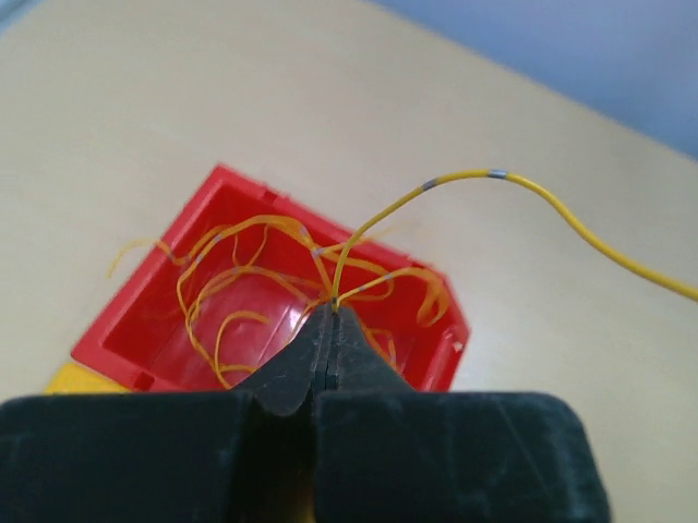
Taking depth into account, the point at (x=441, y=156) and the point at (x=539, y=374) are 8 in apart.
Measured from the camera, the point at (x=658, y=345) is 13 in away.
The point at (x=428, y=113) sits 15 in from the camera.
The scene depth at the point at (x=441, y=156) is 14 in.
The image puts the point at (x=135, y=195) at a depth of 12 in.
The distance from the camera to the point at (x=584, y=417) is 12 in.
